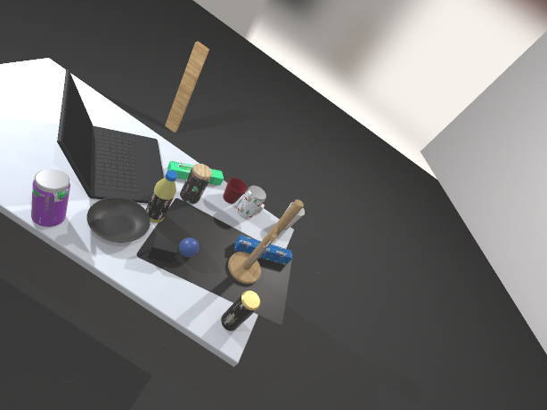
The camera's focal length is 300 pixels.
(1) Which one is less deep in the scene, the jar at (196, 183) or the can at (240, 310)? Use a full sentence.
Solution: Of the jar at (196, 183) and the can at (240, 310), the camera is closer to the can.
(2) Need to know how much deeper the box at (268, 255) is than the bowl at (118, 220). Give it in m. Use a full sentence.
Solution: Subtracting the depth of the bowl at (118, 220) from that of the box at (268, 255) gives 0.178 m.
(3) What's the camera depth reading for the point at (72, 130) (m)? Use a full sentence.
Solution: Relative to the camera, the point at (72, 130) sits at a depth of 0.798 m.
